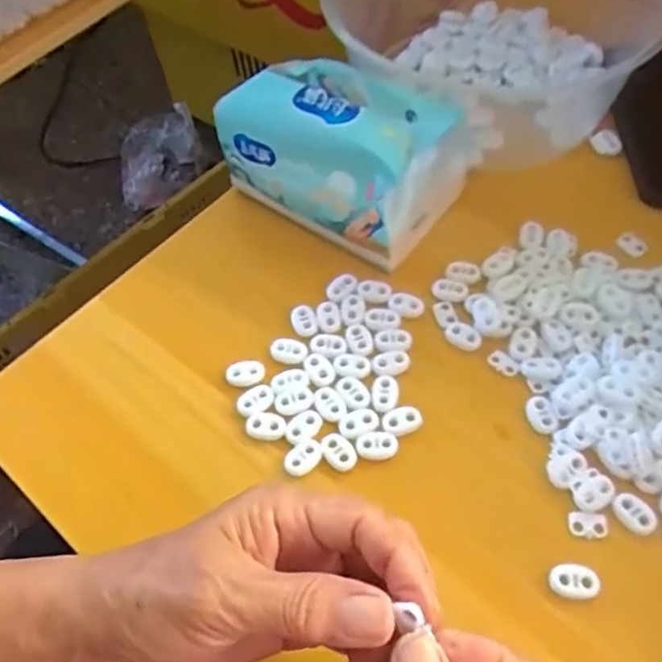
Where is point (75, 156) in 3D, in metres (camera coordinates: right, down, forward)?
(-0.531, -0.362, 1.308)

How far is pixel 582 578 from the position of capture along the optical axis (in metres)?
0.299

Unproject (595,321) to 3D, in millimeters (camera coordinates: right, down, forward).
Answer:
(158, -5, 372)

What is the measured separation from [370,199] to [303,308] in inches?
3.08

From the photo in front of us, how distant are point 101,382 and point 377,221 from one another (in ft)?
0.649

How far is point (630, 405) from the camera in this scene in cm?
33.3

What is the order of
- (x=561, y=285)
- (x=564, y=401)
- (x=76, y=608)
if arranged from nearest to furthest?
(x=76, y=608) → (x=564, y=401) → (x=561, y=285)

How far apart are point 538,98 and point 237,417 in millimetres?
332

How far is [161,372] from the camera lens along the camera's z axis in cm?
38.6

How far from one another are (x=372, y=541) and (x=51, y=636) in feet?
0.436

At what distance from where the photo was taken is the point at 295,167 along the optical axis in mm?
401

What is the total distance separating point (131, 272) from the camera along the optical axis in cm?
42.6

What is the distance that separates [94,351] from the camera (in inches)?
15.63

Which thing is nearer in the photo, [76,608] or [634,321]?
[76,608]

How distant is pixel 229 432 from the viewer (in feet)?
1.201

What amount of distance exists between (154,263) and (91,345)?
0.071 m

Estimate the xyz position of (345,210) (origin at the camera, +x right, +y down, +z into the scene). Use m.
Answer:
(0.009, -0.075, 0.393)

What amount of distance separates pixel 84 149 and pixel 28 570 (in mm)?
1218

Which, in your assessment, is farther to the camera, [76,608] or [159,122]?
[159,122]

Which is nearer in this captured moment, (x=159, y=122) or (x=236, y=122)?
(x=236, y=122)

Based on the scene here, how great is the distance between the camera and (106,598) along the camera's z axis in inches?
9.40

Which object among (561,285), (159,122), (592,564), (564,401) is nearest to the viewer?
(592,564)

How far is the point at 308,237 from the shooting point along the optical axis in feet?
1.399
